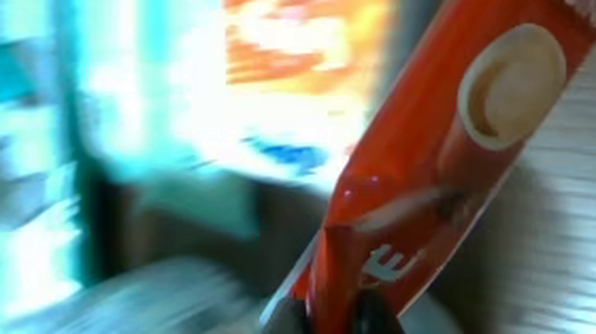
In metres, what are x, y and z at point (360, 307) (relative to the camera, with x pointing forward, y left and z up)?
(0.089, -0.008, -0.018)

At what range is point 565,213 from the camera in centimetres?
17.2

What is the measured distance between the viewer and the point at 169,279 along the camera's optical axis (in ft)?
0.769

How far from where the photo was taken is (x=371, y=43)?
16.3 centimetres

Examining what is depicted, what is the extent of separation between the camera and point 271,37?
0.575 ft

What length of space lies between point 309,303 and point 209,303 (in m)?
0.143

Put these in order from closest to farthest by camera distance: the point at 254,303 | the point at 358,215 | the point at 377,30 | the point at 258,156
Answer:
the point at 358,215
the point at 377,30
the point at 258,156
the point at 254,303

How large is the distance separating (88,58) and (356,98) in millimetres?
113

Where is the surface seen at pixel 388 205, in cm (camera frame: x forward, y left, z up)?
(9.3, -1.2, -0.5)

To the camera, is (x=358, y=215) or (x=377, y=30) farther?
(x=377, y=30)

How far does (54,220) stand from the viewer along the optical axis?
0.258 meters

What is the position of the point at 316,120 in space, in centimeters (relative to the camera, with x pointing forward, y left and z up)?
(17.2, -0.5, 1.2)

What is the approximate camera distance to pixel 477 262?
0.188 m

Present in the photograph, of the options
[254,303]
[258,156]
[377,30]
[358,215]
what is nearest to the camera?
[358,215]

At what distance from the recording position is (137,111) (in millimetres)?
229

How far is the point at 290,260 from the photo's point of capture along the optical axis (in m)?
0.226

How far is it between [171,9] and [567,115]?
115 millimetres

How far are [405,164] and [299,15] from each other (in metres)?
0.086

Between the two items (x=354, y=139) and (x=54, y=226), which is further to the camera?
(x=54, y=226)

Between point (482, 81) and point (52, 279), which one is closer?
point (482, 81)

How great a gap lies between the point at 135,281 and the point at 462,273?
107 mm

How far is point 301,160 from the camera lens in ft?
0.584

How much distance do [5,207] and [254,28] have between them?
0.152 metres
